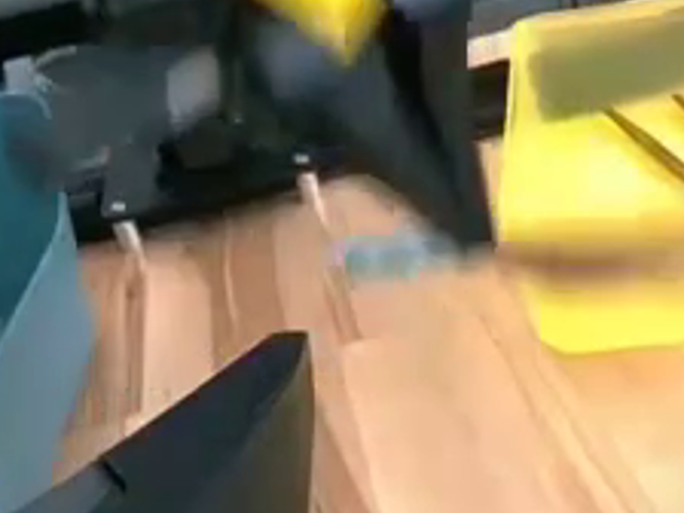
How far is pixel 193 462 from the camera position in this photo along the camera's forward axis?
76 mm

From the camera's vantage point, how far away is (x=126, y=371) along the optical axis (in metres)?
0.47

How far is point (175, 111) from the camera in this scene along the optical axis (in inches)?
9.26

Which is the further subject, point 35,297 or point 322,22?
point 35,297

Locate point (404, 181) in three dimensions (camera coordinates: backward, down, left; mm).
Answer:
(-272, -21, -18)

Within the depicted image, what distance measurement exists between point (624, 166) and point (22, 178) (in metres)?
0.31

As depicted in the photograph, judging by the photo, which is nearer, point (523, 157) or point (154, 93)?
point (154, 93)

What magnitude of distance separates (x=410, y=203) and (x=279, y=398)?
0.20m

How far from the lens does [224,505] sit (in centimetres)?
7.4

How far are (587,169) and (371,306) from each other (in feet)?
0.51

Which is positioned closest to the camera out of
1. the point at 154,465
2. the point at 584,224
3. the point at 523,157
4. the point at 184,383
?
the point at 154,465

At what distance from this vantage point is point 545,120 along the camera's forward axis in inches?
23.41

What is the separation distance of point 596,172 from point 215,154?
22.5 cm

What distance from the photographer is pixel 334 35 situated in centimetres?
24.4

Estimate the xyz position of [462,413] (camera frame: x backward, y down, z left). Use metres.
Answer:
(-0.393, 0.062, -0.049)

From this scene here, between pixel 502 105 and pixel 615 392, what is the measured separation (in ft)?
0.89

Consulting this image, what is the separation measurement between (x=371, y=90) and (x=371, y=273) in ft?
0.82

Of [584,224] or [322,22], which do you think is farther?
[584,224]

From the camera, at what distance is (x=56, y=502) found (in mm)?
70

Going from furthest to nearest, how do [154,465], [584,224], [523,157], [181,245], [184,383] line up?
[181,245] → [523,157] → [184,383] → [584,224] → [154,465]

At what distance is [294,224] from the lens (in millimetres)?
564

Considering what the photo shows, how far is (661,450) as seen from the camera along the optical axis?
0.35m

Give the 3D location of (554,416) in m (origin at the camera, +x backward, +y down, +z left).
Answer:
(-0.378, 0.062, -0.082)
